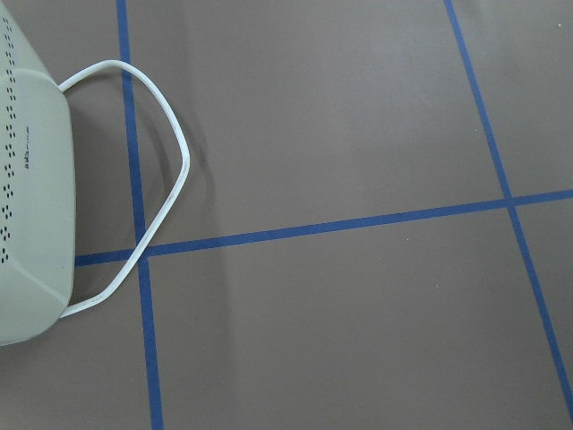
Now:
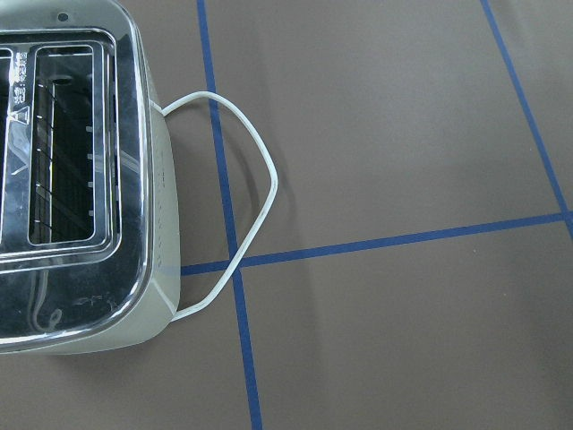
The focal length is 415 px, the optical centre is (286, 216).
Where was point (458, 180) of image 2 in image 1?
[395, 163]
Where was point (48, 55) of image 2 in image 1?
out of view
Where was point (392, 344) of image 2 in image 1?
[312, 340]
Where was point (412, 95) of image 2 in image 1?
[350, 69]
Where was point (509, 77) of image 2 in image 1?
[459, 52]
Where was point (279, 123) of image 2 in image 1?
[200, 97]
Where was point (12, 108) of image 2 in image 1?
out of view
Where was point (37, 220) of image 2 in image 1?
out of view
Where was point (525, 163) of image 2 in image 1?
[469, 145]
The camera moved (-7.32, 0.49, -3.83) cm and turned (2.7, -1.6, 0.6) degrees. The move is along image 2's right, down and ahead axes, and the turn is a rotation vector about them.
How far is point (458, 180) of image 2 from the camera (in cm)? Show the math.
Same point in image 1: (395, 163)
Lens distortion: small
With the camera's turn undone = (395, 163) rotated by (-2.7, 1.6, -0.6) degrees = (406, 181)
Parallax in x = 406 − 458 = -52 px
Pixels from centre = 406 − 286 = 120 px
Depth = (focal length × move right − pixels from centre × move ahead) / parallax = (415 × (-7.32) − 120 × (-3.83)) / (-52) = (-3037.8 − (-459.6)) / (-52) = -2578.2 / (-52) = 49.6 cm
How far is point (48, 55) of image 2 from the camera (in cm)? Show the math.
Same point in image 1: out of view, so can't triangulate
Estimated depth ≈ 28.8 cm
